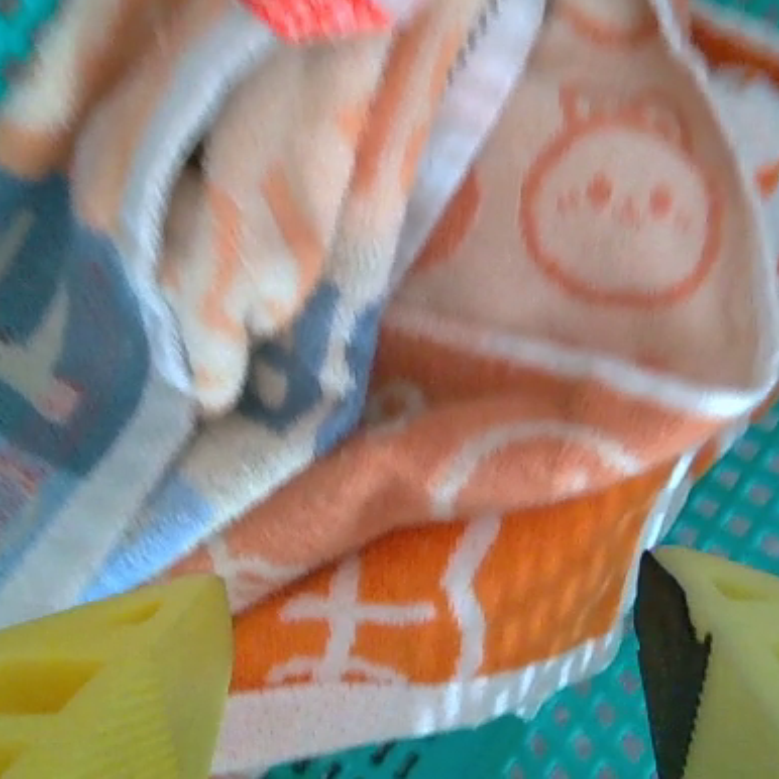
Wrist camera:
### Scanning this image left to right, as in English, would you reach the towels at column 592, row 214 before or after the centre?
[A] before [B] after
B

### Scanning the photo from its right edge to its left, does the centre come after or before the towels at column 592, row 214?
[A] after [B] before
A

